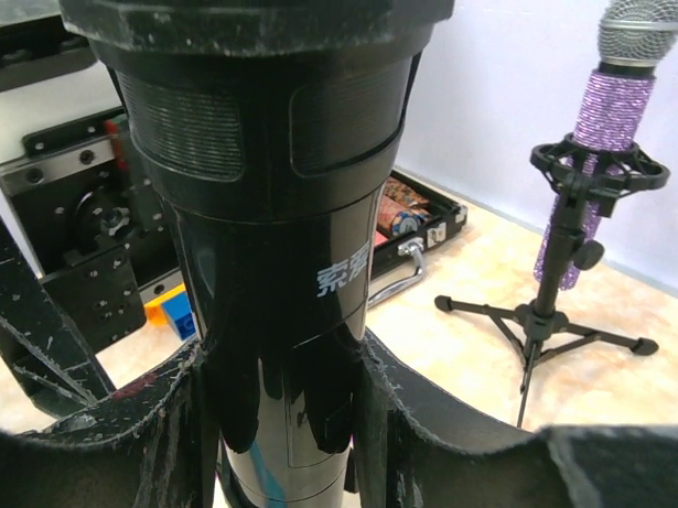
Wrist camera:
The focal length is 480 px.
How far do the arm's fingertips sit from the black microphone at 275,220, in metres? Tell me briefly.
The distance separating the black microphone at 275,220 from the fingertips is 0.087 metres.
